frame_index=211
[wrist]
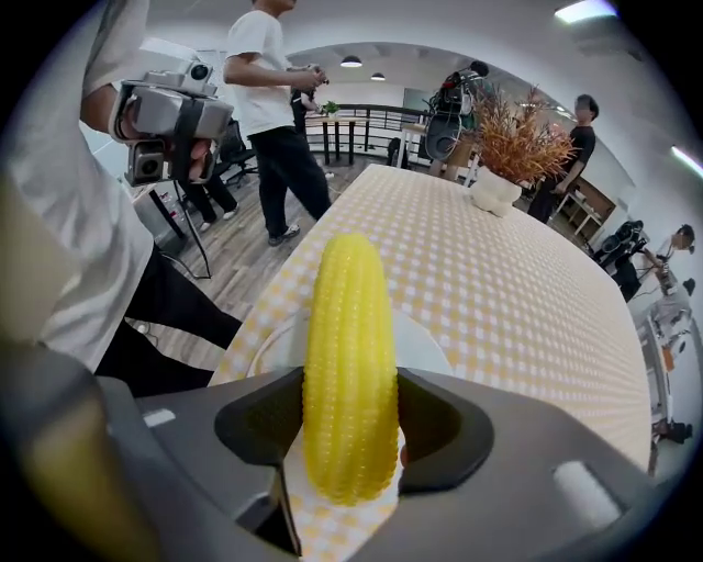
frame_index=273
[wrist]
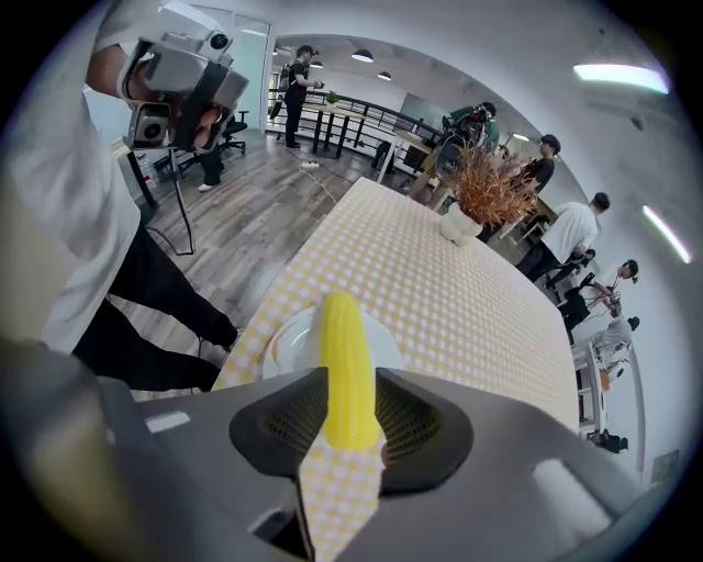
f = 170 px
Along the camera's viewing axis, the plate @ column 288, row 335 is 17.1 cm out.
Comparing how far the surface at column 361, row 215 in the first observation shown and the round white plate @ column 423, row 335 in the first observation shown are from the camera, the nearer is the round white plate @ column 423, row 335 in the first observation shown.
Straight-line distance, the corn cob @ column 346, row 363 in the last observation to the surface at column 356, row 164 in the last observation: 298.8 cm.
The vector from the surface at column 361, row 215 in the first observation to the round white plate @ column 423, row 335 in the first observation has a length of 19.0 cm.
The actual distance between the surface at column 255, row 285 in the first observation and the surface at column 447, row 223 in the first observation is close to 116.1 cm.
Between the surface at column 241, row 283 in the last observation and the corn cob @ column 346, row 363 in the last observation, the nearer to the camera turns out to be the corn cob @ column 346, row 363 in the last observation.
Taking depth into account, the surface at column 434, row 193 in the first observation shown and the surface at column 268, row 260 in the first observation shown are 119.1 cm apart.
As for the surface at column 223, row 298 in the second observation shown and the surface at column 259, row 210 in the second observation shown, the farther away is the surface at column 259, row 210 in the second observation shown.
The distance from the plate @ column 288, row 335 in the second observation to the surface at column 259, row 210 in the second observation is 151.9 cm.
